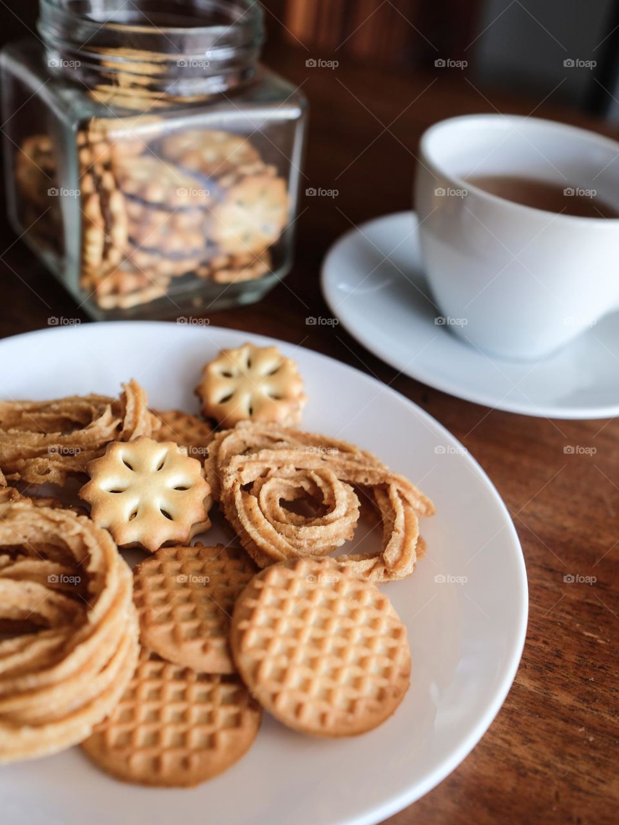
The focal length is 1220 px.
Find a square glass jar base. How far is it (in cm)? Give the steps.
Pixel: (189, 302)
Edge pixels: (90, 317), (286, 274)
Apparent span = √((286 - 90)² + (317 - 274)²) = 201 px
True span ≈ 8.5 cm
Distance from the camera = focal length · true span / apparent span = 1220 · 8.5 / 201 = 51.6 cm
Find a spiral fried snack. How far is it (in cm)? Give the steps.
Pixel: (323, 495)
Edge pixels: (207, 460), (422, 539)
Apparent span = √((422 - 207)² + (539 - 460)²) = 229 px
True span ≈ 7.8 cm
Distance from the camera = focal length · true span / apparent span = 1220 · 7.8 / 229 = 41.6 cm
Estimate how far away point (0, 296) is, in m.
0.52
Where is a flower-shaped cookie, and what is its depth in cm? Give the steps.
Pixel: (147, 492)
Edge pixels: (91, 479), (206, 507)
Apparent span = √((206 - 91)² + (507 - 479)²) = 118 px
True span ≈ 3.9 cm
Distance from the camera = focal length · true span / apparent span = 1220 · 3.9 / 118 = 40.3 cm
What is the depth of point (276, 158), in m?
0.51
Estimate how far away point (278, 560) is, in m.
0.40
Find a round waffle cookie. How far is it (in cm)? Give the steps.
Pixel: (175, 726)
Edge pixels: (81, 746), (259, 708)
Apparent span = √((259 - 81)² + (746 - 708)²) = 182 px
True span ≈ 5.2 cm
Distance from the camera = focal length · true span / apparent span = 1220 · 5.2 / 182 = 34.9 cm
